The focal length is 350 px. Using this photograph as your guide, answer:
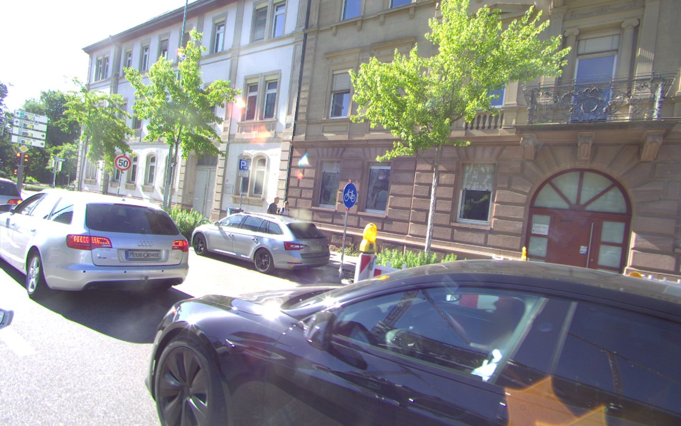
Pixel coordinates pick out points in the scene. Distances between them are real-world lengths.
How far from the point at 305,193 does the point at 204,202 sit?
807 cm

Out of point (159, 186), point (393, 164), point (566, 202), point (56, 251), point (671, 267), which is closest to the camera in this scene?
point (56, 251)

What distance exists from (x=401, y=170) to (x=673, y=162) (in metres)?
7.26

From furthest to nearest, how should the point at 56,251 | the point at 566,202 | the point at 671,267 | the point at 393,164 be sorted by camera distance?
the point at 393,164, the point at 566,202, the point at 671,267, the point at 56,251

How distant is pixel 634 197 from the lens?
9.01 m

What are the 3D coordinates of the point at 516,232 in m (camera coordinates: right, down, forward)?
(5.19, 0.27, 10.38)

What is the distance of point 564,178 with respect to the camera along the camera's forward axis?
10.5 metres

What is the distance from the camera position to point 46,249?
174 inches

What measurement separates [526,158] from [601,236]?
294 cm

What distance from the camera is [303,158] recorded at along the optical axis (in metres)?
15.4

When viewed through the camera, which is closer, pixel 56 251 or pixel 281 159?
pixel 56 251

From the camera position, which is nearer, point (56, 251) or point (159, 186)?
point (56, 251)

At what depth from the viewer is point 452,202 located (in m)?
11.5

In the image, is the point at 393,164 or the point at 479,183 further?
the point at 393,164

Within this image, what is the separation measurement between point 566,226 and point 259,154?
1306cm

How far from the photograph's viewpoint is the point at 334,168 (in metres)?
14.6

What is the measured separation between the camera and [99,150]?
18.1 meters

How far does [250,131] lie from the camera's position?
57.7 feet

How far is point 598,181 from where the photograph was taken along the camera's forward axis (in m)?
10.0

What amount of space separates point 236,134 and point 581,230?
50.9ft

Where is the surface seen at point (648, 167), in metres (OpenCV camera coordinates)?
(7.73, -1.33, 8.81)

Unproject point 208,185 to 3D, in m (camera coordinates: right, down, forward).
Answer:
(-7.63, -2.05, 20.02)

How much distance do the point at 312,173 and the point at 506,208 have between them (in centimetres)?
780
